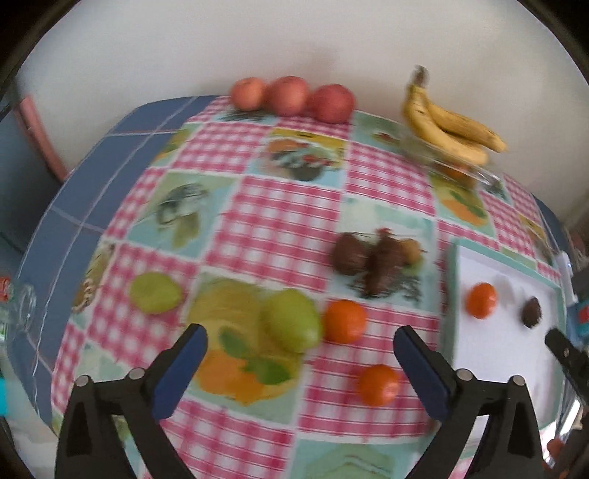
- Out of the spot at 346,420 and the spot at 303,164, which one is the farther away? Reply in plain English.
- It's the spot at 303,164.
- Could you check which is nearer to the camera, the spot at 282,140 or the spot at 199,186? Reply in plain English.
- The spot at 199,186 is nearer the lens.
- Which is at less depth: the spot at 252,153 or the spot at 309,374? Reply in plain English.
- The spot at 309,374 is nearer.
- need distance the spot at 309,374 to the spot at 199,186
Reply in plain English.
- Somewhere around 24.6 centimetres.
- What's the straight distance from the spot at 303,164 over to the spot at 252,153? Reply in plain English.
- Roughly 7.3 centimetres in a straight line.
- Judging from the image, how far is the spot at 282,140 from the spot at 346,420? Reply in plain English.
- Roughly 34.7 centimetres in a straight line.
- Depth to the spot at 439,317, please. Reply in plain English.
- The camera is 19.6 centimetres from the spot at 439,317.
